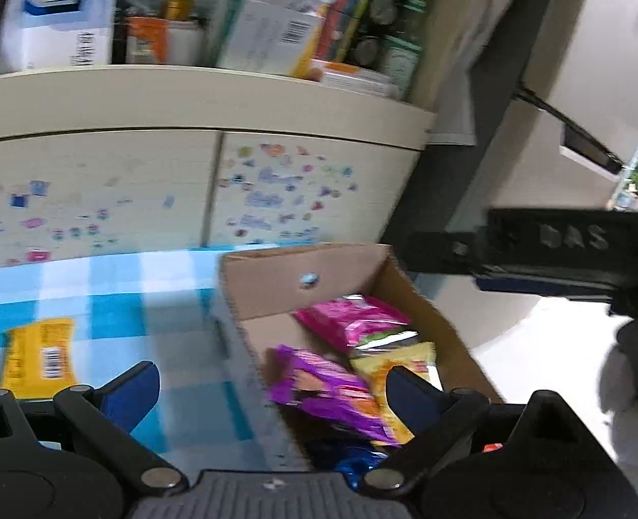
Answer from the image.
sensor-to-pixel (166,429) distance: 25 cm
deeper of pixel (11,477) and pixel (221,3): pixel (221,3)
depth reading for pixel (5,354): 23 cm
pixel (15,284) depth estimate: 29 cm
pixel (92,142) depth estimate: 28 cm
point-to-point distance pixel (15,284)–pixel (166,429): 22 cm
